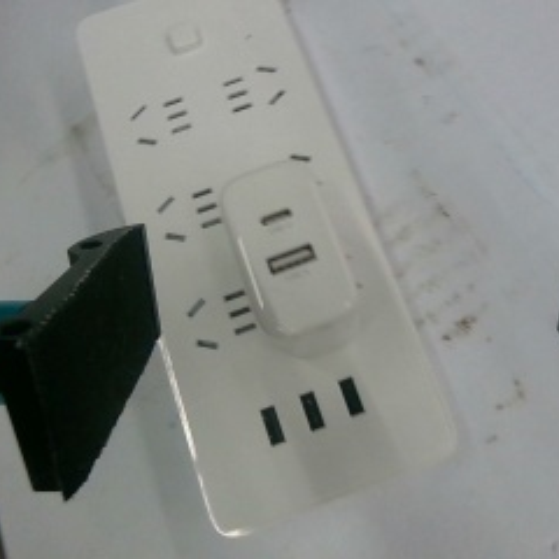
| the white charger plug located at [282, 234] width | 1.0 inches. |
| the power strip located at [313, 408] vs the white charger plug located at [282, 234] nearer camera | The white charger plug. |
